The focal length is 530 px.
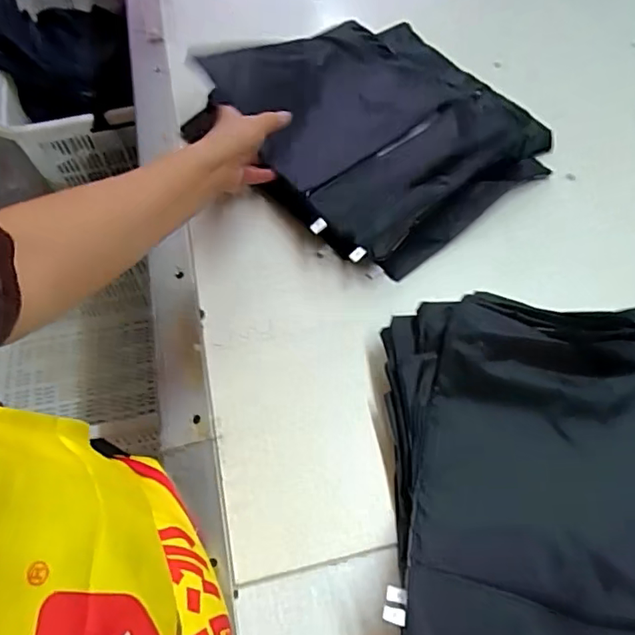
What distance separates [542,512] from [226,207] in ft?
1.48

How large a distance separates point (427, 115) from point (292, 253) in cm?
24.5

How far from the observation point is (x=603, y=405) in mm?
459

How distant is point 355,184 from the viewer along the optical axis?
57.9 cm

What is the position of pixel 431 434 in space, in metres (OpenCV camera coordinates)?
(0.100, 0.102, 0.454)

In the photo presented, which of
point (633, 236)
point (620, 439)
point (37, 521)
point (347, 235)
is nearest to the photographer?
point (37, 521)

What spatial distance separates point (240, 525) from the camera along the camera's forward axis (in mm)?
452

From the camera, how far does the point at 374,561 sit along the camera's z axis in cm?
42.8

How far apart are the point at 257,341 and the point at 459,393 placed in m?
0.21

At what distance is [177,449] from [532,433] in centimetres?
31.6

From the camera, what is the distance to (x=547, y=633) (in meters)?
0.34

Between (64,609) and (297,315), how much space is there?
1.229ft

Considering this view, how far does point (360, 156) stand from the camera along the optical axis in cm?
62.1

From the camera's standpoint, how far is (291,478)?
0.47 meters

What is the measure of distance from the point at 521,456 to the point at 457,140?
35.7cm

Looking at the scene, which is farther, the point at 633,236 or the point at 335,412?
the point at 633,236

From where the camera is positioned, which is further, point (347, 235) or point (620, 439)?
point (347, 235)

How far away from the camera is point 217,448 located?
1.604ft

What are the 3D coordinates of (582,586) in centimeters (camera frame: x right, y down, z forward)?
(19.4, 19.6, 37.1)

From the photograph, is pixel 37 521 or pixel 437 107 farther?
pixel 437 107

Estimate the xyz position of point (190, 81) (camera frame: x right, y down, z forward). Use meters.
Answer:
(-0.160, -0.301, 0.701)

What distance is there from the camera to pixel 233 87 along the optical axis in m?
0.70

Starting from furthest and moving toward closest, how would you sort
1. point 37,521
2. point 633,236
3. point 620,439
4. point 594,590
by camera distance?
1. point 633,236
2. point 620,439
3. point 594,590
4. point 37,521
